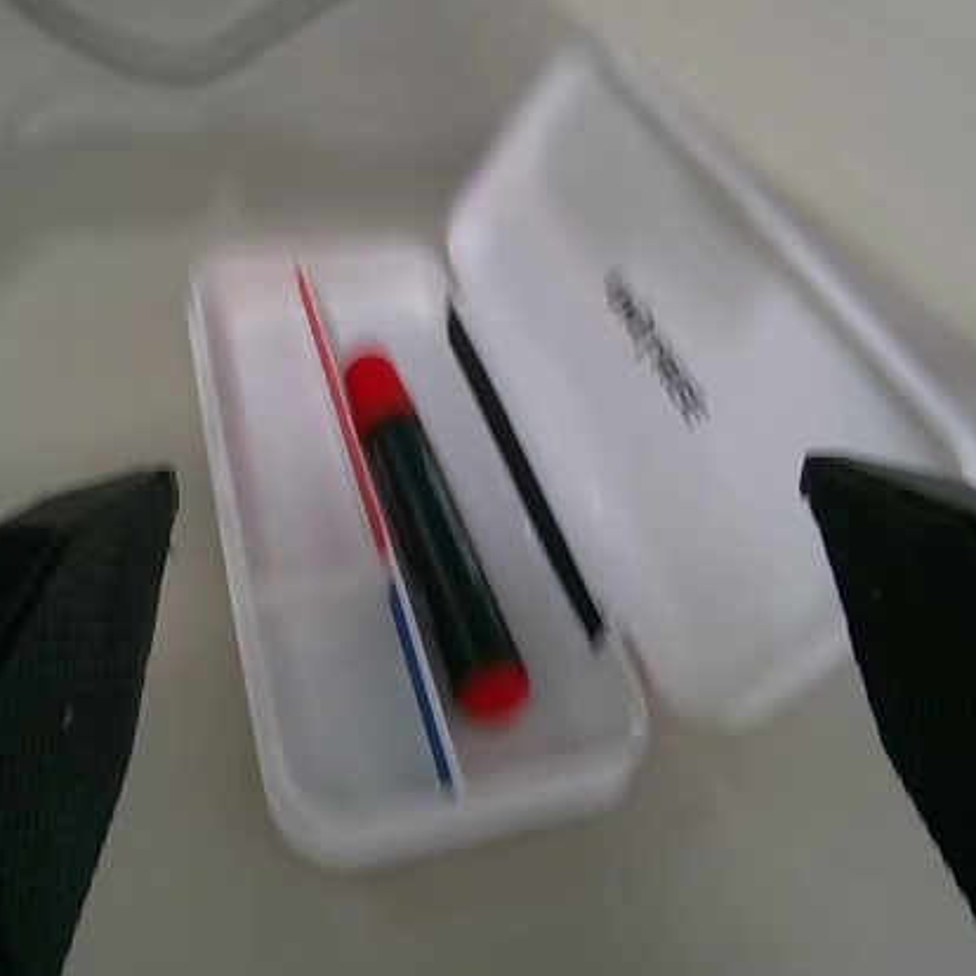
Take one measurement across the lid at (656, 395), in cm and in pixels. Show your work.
True span ≈ 9.3 cm
Endpoints: (544, 492), (820, 256)
Apparent span = sqrt((820 - 544)^2 + (492 - 256)^2) = 363 px
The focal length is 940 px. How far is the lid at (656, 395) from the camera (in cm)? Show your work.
Distance from the camera = focal length * true span / apparent span = 940 * 9.3 / 363 = 24.1 cm
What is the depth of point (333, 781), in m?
0.199
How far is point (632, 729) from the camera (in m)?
0.208
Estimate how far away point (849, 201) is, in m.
0.439
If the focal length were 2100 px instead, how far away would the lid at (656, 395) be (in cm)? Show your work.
Distance from the camera = focal length * true span / apparent span = 2100 * 9.3 / 363 = 53.8 cm
